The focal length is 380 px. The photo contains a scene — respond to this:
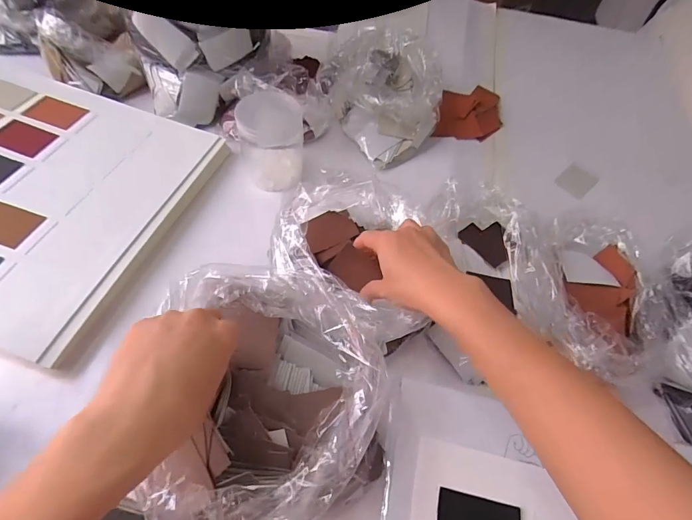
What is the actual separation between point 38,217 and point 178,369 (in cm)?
34.3

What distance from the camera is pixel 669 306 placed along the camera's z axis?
40.3cm

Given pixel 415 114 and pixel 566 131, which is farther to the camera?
pixel 566 131

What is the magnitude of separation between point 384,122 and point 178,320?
0.441 meters

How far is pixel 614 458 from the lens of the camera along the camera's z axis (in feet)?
0.679

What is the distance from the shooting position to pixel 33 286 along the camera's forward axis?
0.394 meters

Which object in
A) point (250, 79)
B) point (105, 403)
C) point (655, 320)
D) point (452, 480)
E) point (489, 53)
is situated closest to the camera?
point (105, 403)

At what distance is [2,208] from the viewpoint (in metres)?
0.438

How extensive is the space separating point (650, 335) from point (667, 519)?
0.811ft

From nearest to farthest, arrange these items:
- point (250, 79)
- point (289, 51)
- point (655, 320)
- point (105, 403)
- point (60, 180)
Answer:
point (105, 403)
point (655, 320)
point (60, 180)
point (250, 79)
point (289, 51)

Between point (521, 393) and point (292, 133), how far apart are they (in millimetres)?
417

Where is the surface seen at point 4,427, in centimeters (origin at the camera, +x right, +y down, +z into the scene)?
(-32.1, 15.8, 36.2)

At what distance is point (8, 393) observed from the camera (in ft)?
1.201

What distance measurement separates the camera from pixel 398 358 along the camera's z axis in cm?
39.8

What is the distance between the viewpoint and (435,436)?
0.351 meters

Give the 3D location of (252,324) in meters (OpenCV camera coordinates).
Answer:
(-0.080, 0.055, 0.327)

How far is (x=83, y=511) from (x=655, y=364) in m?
0.477

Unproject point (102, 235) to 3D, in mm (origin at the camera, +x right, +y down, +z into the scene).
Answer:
(-277, -28, 438)

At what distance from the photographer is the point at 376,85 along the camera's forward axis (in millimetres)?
628

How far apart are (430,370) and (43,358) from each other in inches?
14.80

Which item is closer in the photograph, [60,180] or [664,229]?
[60,180]

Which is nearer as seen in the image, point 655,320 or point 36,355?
point 36,355

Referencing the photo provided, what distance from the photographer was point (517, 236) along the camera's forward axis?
1.499 feet
